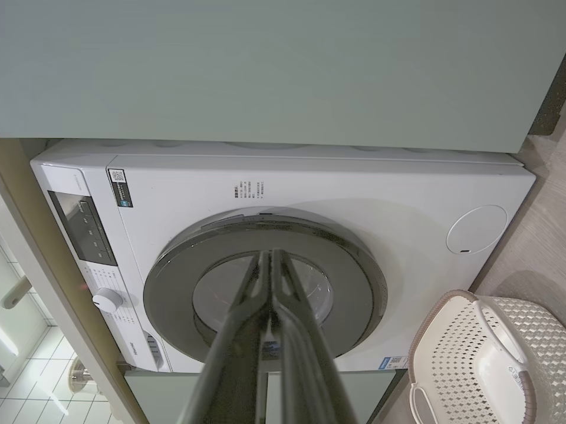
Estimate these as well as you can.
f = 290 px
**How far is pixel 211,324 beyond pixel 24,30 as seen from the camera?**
~0.335 meters

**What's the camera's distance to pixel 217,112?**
~0.385 meters

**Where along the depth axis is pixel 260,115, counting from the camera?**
~0.393 meters

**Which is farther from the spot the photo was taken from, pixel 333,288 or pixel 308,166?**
pixel 333,288

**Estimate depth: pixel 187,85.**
~0.364 meters

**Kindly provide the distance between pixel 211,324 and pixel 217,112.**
~0.480 meters

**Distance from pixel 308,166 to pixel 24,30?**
~0.402 meters

